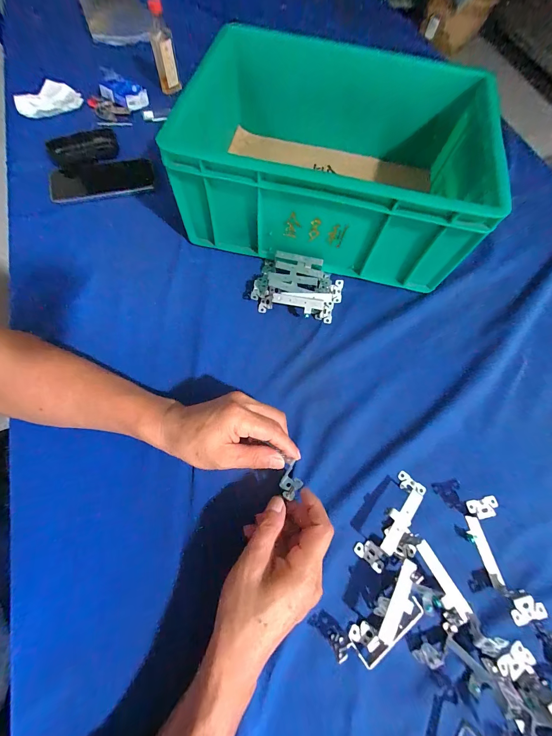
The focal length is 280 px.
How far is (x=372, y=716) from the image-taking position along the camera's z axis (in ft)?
0.839

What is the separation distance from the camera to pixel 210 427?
265mm

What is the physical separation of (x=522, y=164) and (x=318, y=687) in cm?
93.4

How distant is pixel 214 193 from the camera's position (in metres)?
0.356

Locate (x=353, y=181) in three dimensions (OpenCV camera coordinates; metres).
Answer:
(0.084, -0.203, 0.308)

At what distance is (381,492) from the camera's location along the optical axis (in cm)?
32.7

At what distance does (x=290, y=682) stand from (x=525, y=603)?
23.4cm

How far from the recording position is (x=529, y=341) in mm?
409

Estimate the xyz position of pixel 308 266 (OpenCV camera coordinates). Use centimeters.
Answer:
(4.6, -14.6, 40.8)

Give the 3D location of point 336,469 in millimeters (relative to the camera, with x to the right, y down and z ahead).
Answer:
(71, 119, 333)

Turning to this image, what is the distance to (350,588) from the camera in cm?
29.2

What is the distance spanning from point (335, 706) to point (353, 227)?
503mm

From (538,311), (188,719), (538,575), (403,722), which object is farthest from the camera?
(538,311)

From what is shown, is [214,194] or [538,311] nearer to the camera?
[214,194]

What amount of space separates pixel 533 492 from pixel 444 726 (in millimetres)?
244

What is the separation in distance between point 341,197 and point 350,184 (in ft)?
0.058

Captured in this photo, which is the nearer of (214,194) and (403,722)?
(403,722)

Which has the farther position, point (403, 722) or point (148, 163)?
point (148, 163)

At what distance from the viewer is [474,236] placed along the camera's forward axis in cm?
34.6

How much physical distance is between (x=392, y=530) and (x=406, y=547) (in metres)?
0.040

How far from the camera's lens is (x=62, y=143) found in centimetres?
47.7

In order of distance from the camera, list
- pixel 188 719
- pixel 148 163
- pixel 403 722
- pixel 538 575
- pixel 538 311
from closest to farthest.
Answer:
1. pixel 188 719
2. pixel 403 722
3. pixel 538 575
4. pixel 538 311
5. pixel 148 163

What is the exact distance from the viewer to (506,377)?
386 mm
